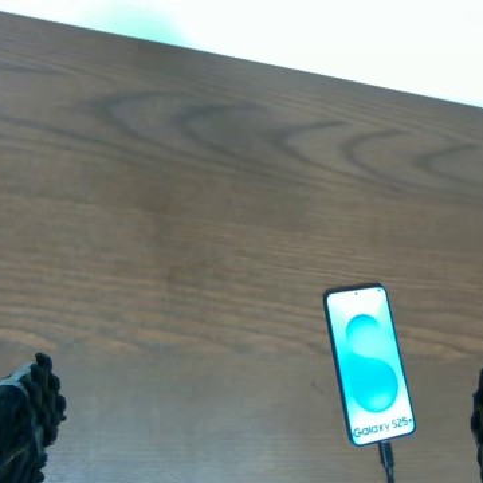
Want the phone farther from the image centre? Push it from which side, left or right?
left
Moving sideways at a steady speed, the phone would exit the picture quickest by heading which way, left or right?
right
